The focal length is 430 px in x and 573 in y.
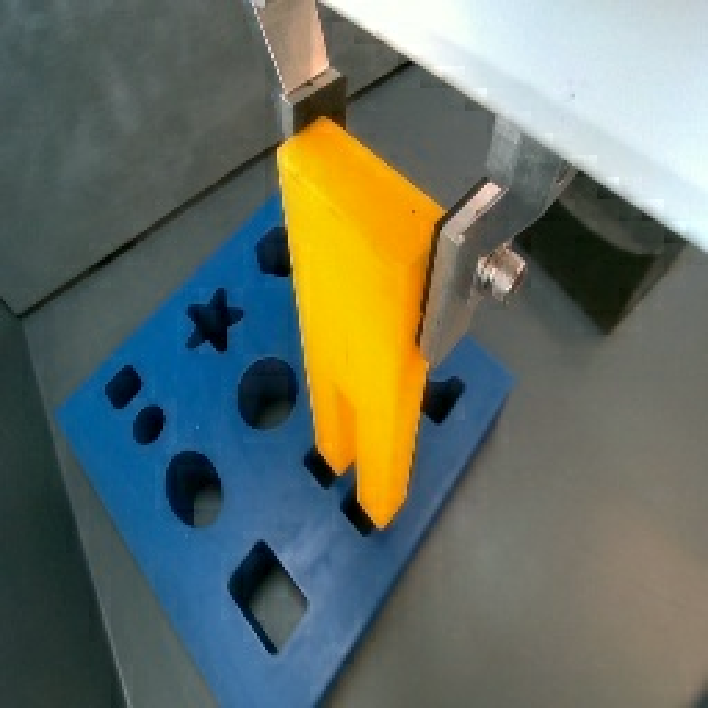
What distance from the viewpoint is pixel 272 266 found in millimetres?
382

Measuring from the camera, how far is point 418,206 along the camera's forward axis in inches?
4.69

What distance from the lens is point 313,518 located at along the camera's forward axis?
0.263 m

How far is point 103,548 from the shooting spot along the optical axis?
31.1 centimetres

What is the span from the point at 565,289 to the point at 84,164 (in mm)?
449

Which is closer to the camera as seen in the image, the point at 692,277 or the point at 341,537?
the point at 341,537

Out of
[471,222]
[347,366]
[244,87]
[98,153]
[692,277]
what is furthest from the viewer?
[244,87]

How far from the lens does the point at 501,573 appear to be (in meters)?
0.291

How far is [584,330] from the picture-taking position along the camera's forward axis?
0.363m

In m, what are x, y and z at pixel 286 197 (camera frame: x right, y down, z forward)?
(-0.019, -0.038, 0.138)

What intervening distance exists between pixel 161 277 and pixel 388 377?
0.336 metres

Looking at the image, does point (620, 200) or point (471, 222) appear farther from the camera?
point (620, 200)

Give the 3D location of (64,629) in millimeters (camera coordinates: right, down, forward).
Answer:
(-175, 127, 267)

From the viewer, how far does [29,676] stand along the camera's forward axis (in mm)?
232

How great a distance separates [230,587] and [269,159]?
0.342 m

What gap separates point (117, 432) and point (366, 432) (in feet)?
0.658

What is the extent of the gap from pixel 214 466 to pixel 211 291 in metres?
0.109

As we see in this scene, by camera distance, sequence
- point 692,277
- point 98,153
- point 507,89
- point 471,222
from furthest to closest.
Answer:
point 98,153, point 692,277, point 471,222, point 507,89

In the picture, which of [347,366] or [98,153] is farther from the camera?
[98,153]

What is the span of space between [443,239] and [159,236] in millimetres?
398

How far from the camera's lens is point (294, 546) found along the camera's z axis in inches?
10.12

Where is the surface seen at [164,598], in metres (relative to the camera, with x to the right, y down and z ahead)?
(-0.105, 0.105, 0.249)

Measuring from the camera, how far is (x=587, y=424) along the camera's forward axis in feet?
1.081
